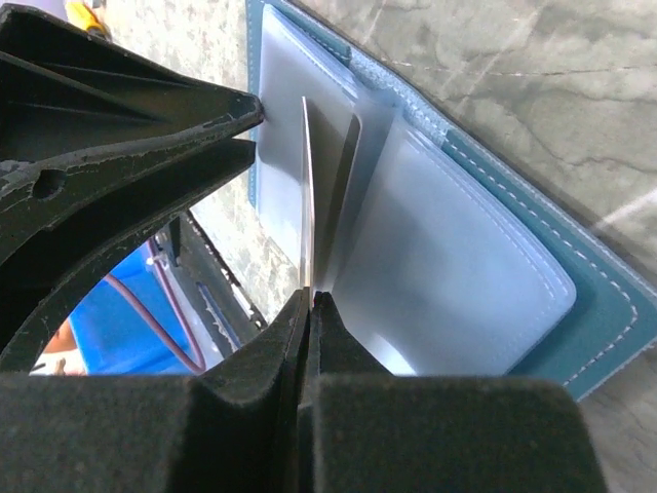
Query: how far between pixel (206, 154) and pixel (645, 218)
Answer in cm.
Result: approx 14.1 cm
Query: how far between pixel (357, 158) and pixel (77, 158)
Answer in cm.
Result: approx 7.4 cm
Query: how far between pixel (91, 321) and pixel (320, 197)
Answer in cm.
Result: approx 49.1 cm
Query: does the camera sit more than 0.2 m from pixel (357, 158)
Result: no
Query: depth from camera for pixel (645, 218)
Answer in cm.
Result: Somewhere near 8.1 cm.
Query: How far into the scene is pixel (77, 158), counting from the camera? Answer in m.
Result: 0.114 m or so.
